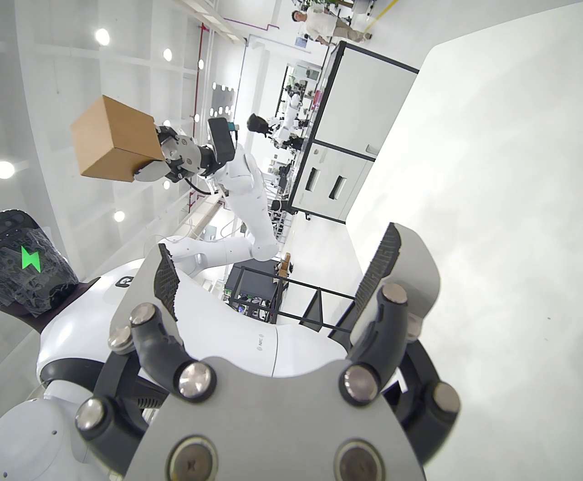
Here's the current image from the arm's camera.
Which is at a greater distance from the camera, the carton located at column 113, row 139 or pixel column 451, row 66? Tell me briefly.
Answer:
pixel column 451, row 66
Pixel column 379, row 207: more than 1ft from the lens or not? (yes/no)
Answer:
yes
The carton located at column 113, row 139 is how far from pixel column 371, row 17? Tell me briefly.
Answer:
approx 18ft
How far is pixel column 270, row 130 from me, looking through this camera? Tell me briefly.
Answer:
Maybe 8ft.
